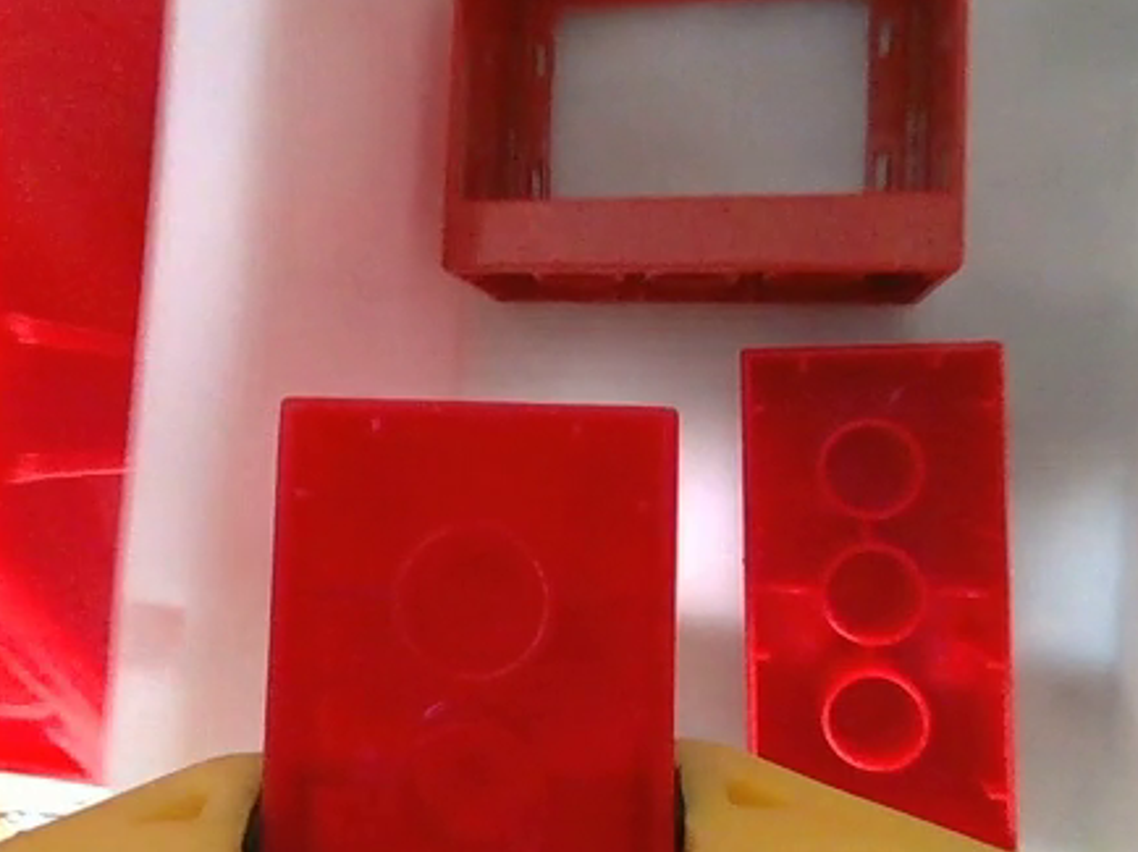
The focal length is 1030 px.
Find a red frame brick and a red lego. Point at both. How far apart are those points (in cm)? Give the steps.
Red frame brick: pixel (706, 72), depth ≈ 16.0 cm
Red lego: pixel (470, 672), depth ≈ 7.8 cm
Gap in the image plane ≈ 8.3 cm
Depth gap = 16.0 - 7.8 = 8.2 cm
Distance = √(gap in the image plane² + depth gap²) = √(8.3² + 8.2²) = 11.7 cm
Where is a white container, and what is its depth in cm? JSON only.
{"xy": [308, 176], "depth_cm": 10.7}
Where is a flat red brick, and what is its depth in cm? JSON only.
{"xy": [877, 585], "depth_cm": 13.0}
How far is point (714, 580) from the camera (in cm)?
15.8
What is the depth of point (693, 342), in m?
0.160
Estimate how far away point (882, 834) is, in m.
0.072
